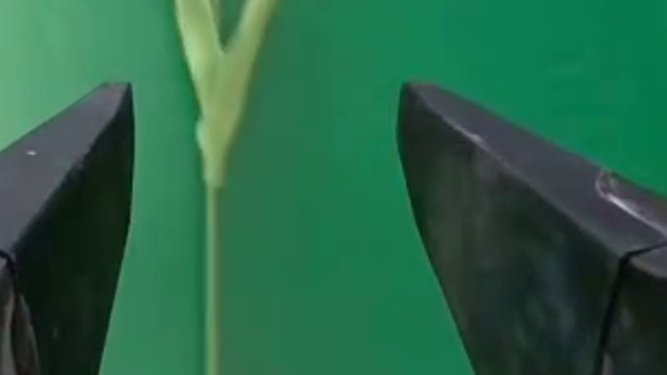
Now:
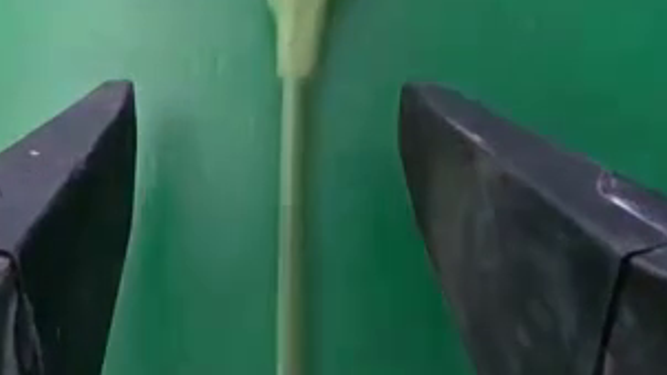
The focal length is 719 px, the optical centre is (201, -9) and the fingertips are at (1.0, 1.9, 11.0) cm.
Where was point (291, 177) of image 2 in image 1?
[212, 242]
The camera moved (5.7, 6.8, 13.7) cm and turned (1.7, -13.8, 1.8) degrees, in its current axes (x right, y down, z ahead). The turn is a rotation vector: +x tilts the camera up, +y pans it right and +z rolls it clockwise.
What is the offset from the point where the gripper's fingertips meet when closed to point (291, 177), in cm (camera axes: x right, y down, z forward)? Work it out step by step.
Match in image 1: (212, 242)
Lens distortion: small
With the camera's turn undone = (212, 242) rotated by (-1.7, 13.8, -1.8) degrees = (399, 272)
Parallax in x = 399 - 291 = 108 px
Pixels from centre = 399 - 201 = 198 px
Depth = (focal length * move right - pixels from centre * move ahead) / parallax = (719 * 5.7 - 198 * 13.7) / 108 = (4098.3 - 2712.6) / 108 = 1385.7 / 108 = 12.8 cm
Right of the camera = (x - centre x) * depth / focal length = (291 - 201) * 12.8 / 719 = 1.6 cm
Down from the camera = (y - centre y) * depth / focal length = (177 - (-9)) * 12.8 / 719 = 3.3 cm
From the fingertips = (right, down, depth) - fingertips = (1.6, 3.3, 12.8) - (1.0, 1.9, 11.0) = (0.6, 1.4, 1.8) cm
Between the fingers? no
